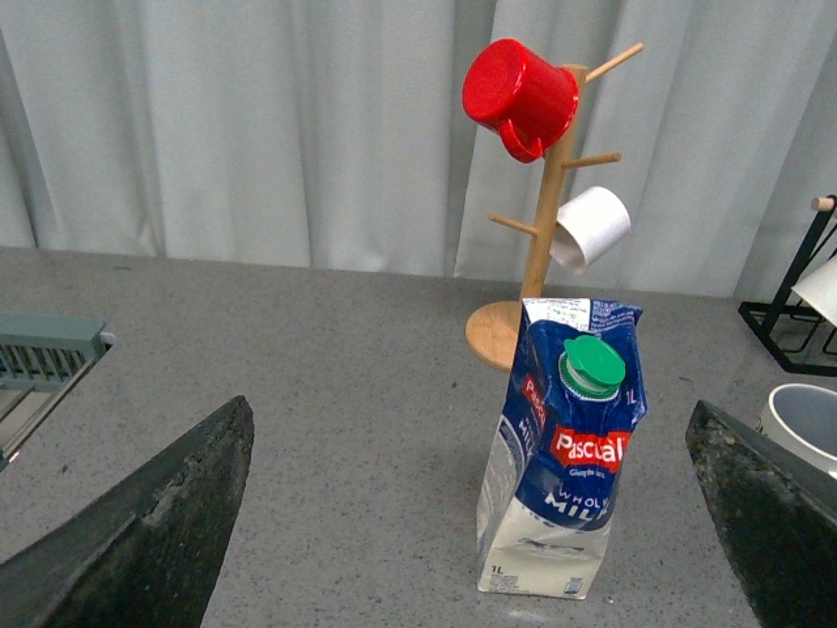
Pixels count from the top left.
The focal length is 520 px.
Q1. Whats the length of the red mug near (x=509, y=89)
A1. At full length, the red mug near (x=509, y=89) measures close to 9.3 centimetres.

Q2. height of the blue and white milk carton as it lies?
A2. The blue and white milk carton rises 19.9 centimetres from the table.

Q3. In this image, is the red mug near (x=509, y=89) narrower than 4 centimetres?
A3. no

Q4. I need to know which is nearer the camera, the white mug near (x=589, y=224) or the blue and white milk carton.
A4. In this photo, of the white mug near (x=589, y=224) and the blue and white milk carton, the one closer to the camera is the blue and white milk carton.

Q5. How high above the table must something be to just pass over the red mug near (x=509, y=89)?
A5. The top of the red mug near (x=509, y=89) is 30.0 centimetres above the table.

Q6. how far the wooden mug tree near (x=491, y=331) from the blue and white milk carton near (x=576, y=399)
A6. A string stretched from the wooden mug tree near (x=491, y=331) to the blue and white milk carton near (x=576, y=399) would measure 33.6 centimetres.

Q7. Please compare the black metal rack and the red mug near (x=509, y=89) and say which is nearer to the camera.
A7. Between the black metal rack and the red mug near (x=509, y=89), the one that comes first in depth is the red mug.

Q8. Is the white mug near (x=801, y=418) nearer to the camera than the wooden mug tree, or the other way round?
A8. Weighing the wooden mug tree against the white mug near (x=801, y=418) for camera distance, the nearer is the white mug.

